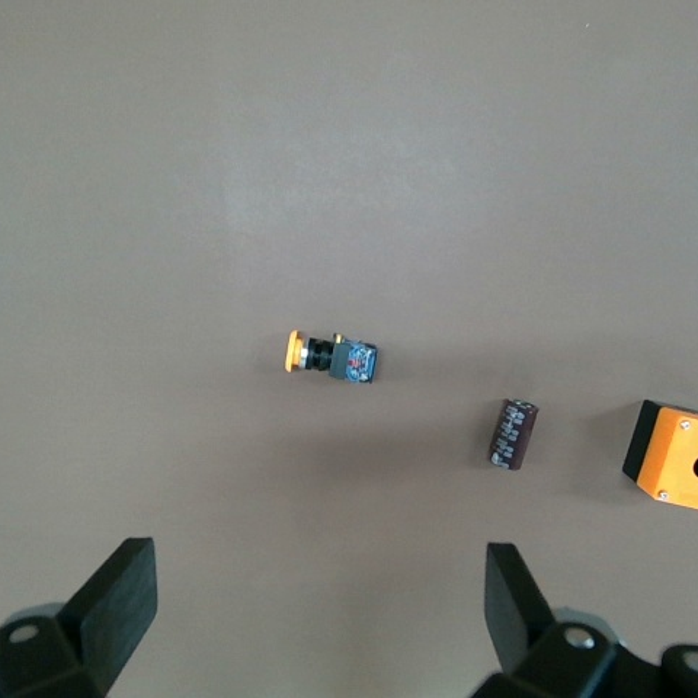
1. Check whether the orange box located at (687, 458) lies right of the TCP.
Yes
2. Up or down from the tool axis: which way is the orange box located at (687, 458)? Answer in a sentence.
For pointing at the orange box located at (687, 458), the required vertical shift in the end effector's frame is down.
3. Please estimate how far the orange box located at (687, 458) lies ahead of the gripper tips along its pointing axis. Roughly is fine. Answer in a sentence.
In the pointing direction, the distance still to close between the jaws and the orange box located at (687, 458) is 31 cm.
